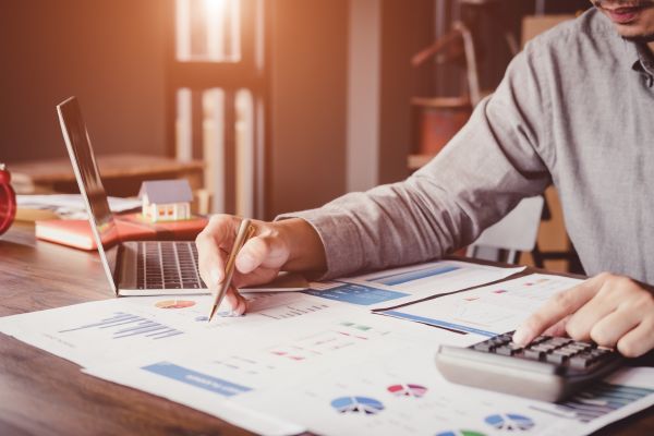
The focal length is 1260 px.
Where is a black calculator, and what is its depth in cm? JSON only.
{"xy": [528, 365], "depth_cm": 116.0}
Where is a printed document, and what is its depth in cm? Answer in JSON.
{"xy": [486, 304], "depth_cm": 144.0}
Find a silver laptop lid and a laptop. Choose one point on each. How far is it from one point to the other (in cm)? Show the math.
Silver laptop lid: pixel (89, 184), depth: about 161.0 cm
Laptop: pixel (124, 254), depth: about 168.6 cm
Gap across the image: about 9.7 cm
Depth gap = 168.6 - 161.0 = 7.6 cm
Distance = sqrt(gap across the image^2 + depth gap^2) = sqrt(9.7^2 + 7.6^2) = 12.3 cm
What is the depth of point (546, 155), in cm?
184.5
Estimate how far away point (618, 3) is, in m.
1.641
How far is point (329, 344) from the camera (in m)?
1.285
